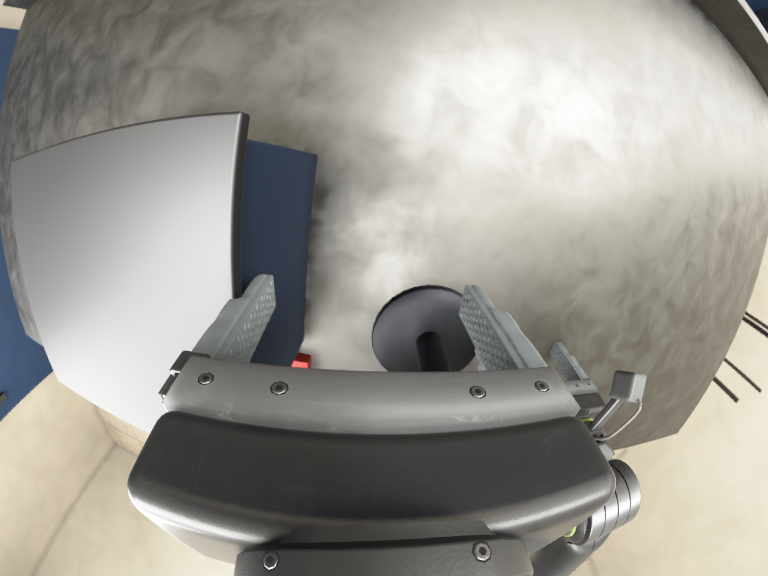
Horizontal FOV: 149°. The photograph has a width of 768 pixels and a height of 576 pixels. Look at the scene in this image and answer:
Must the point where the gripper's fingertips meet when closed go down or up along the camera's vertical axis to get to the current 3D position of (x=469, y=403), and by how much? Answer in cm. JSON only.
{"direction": "down", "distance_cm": 2.4}

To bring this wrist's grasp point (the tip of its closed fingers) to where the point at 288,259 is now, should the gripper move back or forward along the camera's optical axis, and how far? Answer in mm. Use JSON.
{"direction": "forward", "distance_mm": 81}

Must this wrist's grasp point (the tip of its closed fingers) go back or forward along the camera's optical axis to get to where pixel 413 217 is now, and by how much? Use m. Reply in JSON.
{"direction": "forward", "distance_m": 0.137}

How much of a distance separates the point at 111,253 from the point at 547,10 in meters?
0.470

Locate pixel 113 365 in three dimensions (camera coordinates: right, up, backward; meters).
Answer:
(-0.206, -0.059, -0.153)

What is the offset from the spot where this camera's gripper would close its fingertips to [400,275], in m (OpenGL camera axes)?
(0.026, 0.018, -0.161)

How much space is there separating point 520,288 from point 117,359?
1.324ft

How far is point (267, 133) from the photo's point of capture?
0.267 m

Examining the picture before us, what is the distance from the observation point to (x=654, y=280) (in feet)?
1.045

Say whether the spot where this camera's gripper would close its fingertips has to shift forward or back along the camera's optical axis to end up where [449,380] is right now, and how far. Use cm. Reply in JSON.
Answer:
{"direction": "back", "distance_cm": 8.9}

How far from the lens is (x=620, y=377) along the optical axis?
0.178 meters

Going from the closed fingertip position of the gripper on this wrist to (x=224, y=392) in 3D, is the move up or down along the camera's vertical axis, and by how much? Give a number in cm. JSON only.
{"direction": "down", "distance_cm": 2.1}

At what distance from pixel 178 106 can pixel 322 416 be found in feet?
1.272

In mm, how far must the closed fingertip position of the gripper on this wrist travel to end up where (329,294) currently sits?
180

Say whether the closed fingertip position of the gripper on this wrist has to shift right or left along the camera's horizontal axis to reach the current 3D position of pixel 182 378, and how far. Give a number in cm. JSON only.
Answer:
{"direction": "left", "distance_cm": 4.5}

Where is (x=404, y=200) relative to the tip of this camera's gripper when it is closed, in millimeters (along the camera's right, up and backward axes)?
(29, 94, -131)

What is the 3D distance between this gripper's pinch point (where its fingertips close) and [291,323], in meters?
0.151

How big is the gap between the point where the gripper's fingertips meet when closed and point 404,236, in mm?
159

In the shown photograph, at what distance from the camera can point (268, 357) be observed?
222mm

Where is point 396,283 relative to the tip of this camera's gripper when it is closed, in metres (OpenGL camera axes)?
(0.022, 0.009, -0.165)
